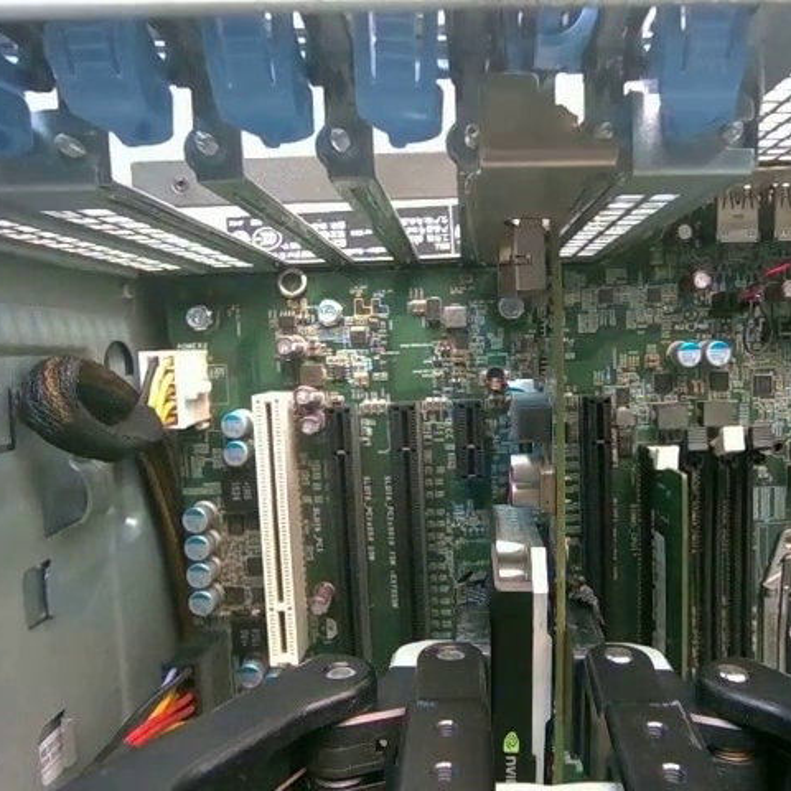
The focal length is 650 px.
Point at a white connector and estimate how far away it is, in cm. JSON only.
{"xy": [272, 407], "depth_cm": 19.9}
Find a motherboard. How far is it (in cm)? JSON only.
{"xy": [778, 473], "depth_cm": 21.8}
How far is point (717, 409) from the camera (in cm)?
21.3
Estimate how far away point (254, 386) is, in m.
0.21
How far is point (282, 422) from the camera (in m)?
0.20
